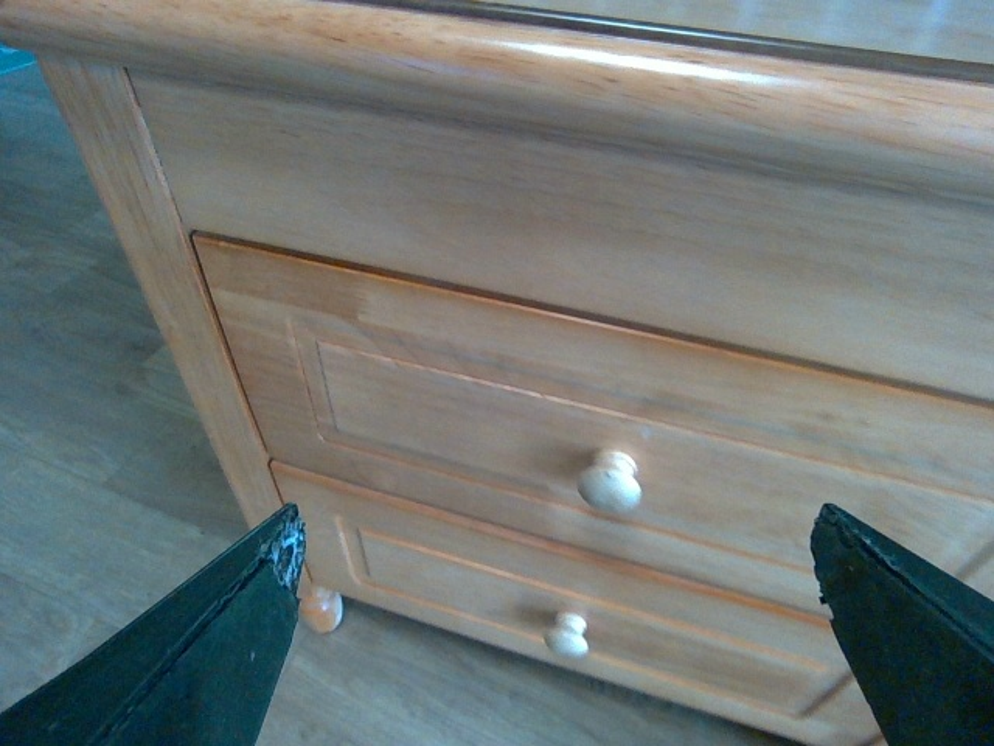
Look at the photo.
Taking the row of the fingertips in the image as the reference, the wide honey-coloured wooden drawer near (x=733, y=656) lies below it.
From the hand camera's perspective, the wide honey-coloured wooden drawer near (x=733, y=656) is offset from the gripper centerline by 23.6 cm down.
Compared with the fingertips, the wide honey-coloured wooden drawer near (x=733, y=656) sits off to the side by 12.4 cm right.
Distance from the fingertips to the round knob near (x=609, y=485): 14.9 cm.
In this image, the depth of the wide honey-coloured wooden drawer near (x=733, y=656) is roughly 34.4 cm.
